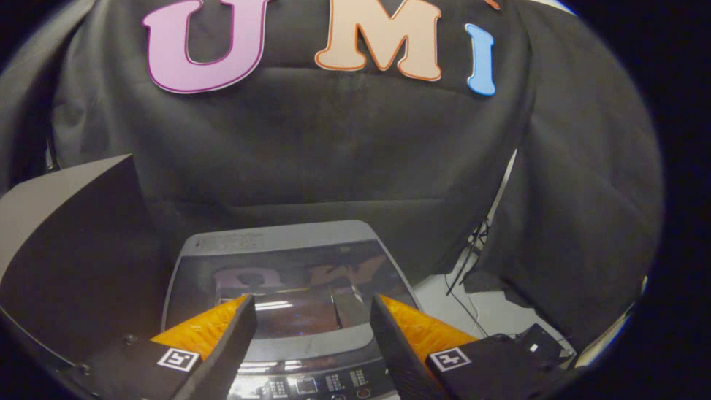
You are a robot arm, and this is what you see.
**Camera-to-washing machine near column 286, row 343 range in m?**
It's about 0.234m away.

**Camera-to-black cloth wall near column 315, row 146 range in m?**
The black cloth wall near column 315, row 146 sits about 0.511m away.

**How far is the pale floor near column 483, row 307 from where the picture was taken in m?**
Close to 1.019m.

**Which is the closer of the two, the point at column 319, row 243 or the point at column 408, row 237?**
I'd say the point at column 319, row 243.

**Estimate the camera's range to the point at column 213, row 213. I need it in m.**
That's 0.528m.

**The point at column 383, row 95 — depth in m?**
Depth: 0.487m.

**Which one is more in the foreground, the point at column 234, row 254 or the point at column 377, row 128?**
The closer one is the point at column 234, row 254.

**Range to the point at column 291, row 79 in m?**
Roughly 0.408m.

